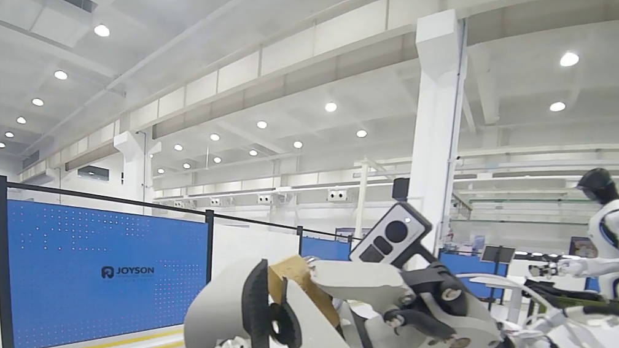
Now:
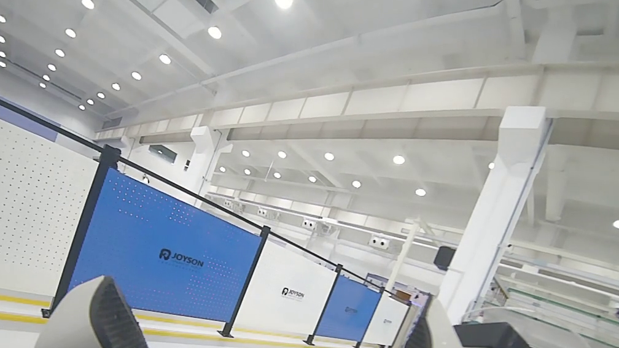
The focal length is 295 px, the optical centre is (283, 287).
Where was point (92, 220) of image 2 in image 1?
[11, 261]
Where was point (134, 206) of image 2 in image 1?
[53, 232]
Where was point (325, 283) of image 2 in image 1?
[292, 250]
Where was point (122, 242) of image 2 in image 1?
[54, 274]
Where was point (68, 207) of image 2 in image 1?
out of view
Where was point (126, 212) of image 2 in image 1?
[46, 241]
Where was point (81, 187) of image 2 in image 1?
out of view
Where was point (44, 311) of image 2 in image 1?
out of view
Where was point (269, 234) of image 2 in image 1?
[214, 217]
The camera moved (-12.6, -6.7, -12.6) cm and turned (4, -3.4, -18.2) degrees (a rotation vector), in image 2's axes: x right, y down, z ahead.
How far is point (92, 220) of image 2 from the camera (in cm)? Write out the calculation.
In image 1: (11, 261)
Lens distortion: too large to triangulate
Estimated depth ≈ 179.0 cm
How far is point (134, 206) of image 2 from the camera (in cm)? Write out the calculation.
In image 1: (53, 232)
Lens distortion: too large to triangulate
Estimated depth ≈ 192.7 cm
